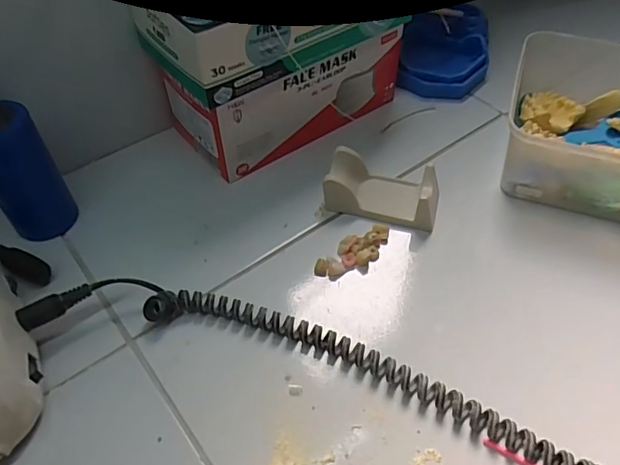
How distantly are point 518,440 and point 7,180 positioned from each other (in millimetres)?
378

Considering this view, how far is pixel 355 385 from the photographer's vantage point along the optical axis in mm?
330

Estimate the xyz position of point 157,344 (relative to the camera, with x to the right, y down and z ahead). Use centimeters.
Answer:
(-10.5, 7.7, 35.1)

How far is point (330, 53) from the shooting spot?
0.412 metres

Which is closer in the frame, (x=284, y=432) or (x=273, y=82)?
(x=284, y=432)

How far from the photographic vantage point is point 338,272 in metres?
0.384

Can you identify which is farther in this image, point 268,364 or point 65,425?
point 65,425

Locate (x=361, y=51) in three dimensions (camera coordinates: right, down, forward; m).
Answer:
(0.044, -0.156, 0.440)

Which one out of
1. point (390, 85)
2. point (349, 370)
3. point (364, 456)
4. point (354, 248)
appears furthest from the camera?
point (390, 85)

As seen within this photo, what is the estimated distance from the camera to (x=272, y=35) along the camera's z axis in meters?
0.364

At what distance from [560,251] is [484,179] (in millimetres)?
87

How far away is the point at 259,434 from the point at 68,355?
14.3 cm

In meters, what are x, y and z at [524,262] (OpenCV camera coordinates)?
(0.167, 0.023, 0.397)

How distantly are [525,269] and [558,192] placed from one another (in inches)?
2.83

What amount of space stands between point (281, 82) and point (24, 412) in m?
0.288

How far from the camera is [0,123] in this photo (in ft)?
1.138

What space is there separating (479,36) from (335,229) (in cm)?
27.4

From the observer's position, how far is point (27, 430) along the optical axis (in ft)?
0.994

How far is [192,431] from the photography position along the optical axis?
1.024ft

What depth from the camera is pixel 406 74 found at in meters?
0.519

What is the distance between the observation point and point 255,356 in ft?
1.129

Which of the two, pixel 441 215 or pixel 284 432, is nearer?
pixel 284 432

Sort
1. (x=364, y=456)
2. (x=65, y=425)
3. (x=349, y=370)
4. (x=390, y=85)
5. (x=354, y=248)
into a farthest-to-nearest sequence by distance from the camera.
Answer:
(x=65, y=425), (x=390, y=85), (x=354, y=248), (x=349, y=370), (x=364, y=456)
